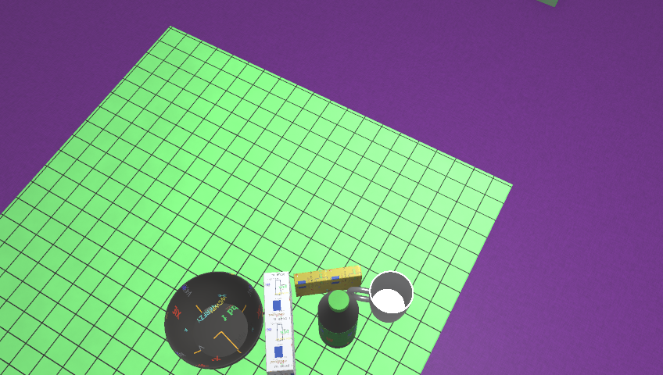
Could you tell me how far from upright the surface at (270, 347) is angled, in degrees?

90 degrees

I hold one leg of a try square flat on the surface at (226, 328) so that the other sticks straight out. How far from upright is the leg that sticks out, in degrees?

0 degrees

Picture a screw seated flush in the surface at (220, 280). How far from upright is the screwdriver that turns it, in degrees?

73 degrees

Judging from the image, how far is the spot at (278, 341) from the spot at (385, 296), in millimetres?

223 mm

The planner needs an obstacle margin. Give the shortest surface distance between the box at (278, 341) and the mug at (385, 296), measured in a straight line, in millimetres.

92 mm

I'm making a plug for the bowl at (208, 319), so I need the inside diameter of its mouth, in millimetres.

153 mm

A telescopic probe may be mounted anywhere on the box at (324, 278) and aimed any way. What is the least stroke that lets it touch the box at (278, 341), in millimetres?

7 mm

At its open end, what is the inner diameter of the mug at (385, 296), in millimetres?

67 mm

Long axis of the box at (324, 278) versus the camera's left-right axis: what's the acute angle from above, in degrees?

8 degrees

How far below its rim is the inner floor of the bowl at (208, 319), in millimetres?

69 mm

